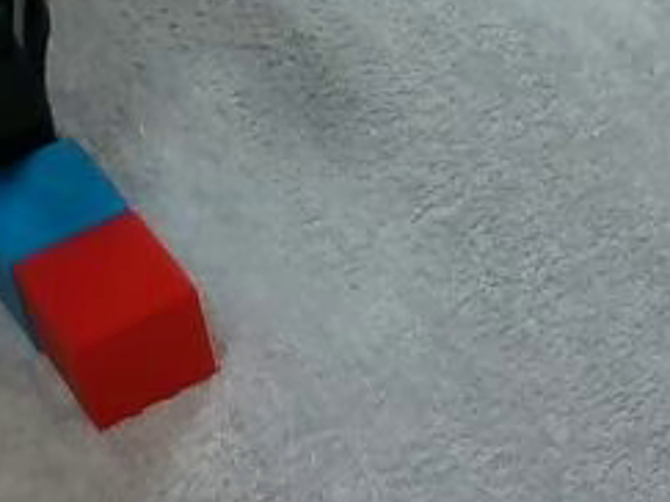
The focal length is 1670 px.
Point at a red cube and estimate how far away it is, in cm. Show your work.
Location: (111, 307)
Opposite edges: (78, 236), (159, 399)
Span in pixels = √((159 - 78)² + (399 - 236)²) = 182 px
True span ≈ 5.3 cm
Distance from the camera = focal length · true span / span in pixels = 1670 · 5.3 / 182 = 48.6 cm
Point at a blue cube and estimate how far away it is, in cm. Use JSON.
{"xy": [42, 199], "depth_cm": 49.9}
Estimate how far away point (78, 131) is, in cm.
58.5
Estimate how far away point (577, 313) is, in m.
0.528
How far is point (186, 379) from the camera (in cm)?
50.1
